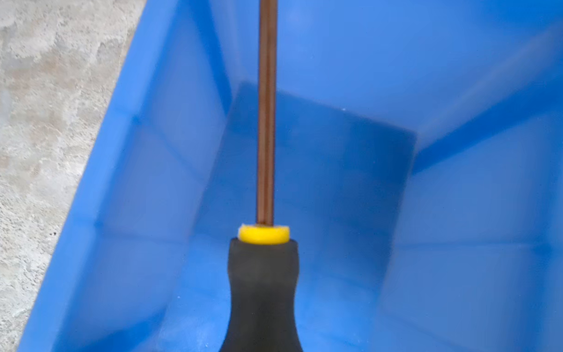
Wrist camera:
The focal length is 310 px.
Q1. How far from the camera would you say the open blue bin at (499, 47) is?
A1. Somewhere near 0.13 meters.

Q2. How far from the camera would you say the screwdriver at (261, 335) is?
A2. Somewhere near 0.08 meters.

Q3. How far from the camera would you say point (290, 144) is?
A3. Somewhere near 0.21 meters.

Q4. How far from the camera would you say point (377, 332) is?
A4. Somewhere near 0.18 meters.

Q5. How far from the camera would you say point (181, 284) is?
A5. Somewhere near 0.20 meters.

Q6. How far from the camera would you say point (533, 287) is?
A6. Somewhere near 0.10 meters.

